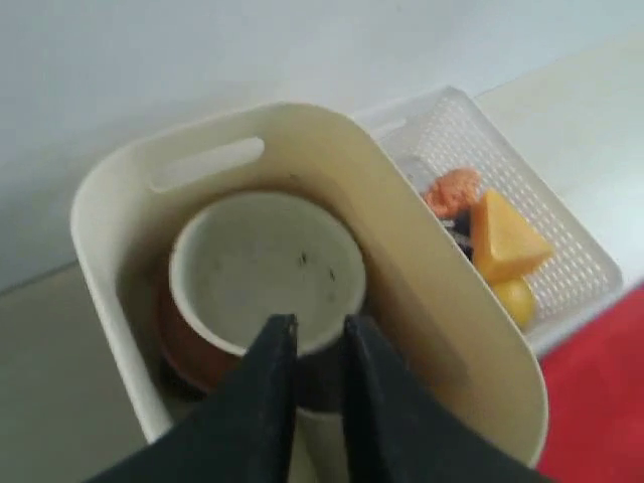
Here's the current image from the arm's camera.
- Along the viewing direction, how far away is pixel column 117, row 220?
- about 11.3 inches
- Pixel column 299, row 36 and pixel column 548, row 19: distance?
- about 12.1 inches
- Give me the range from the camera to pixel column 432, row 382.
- about 13.0 inches
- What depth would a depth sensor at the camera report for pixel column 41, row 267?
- about 13.9 inches
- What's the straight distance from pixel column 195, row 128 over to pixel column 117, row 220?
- about 2.7 inches
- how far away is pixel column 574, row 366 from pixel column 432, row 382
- about 5.9 inches
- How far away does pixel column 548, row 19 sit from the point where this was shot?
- about 19.0 inches
